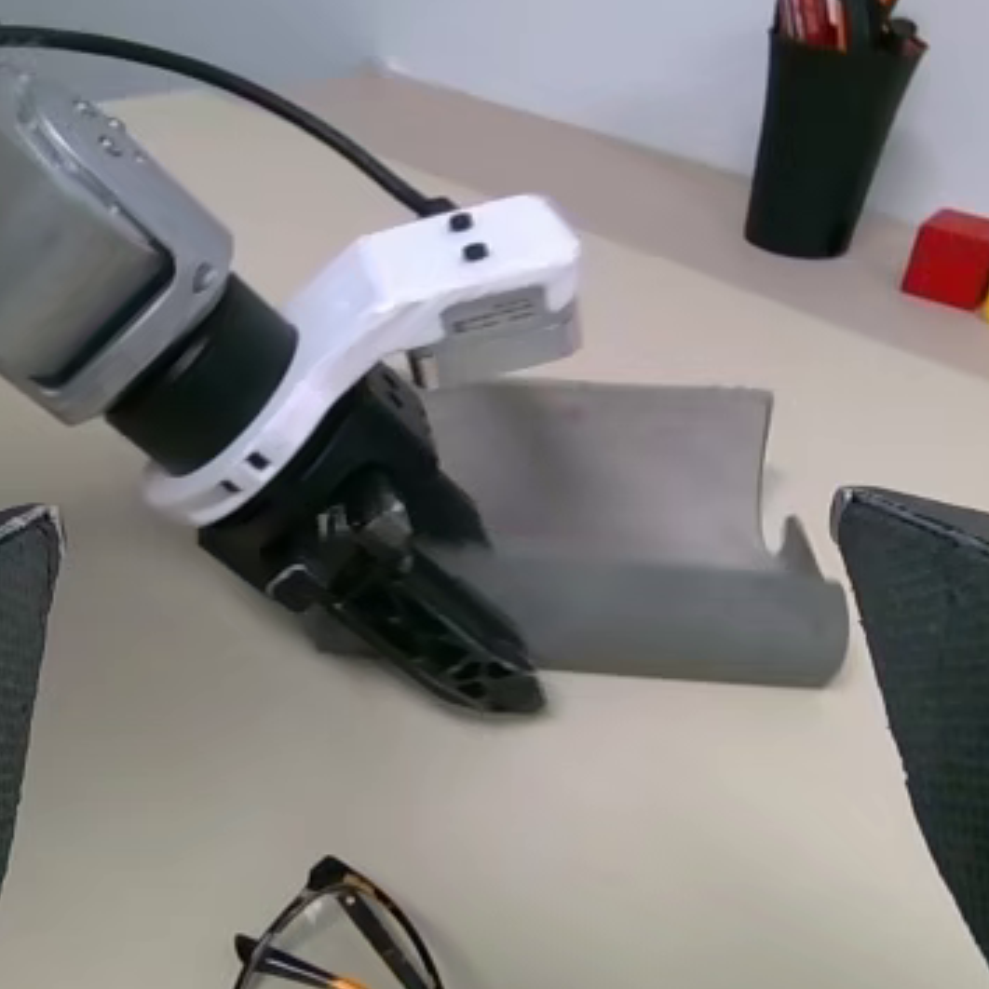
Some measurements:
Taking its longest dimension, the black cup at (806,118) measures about 4.4 in.
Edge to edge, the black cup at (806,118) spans 2.6 in.
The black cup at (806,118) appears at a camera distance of 23.3 in.
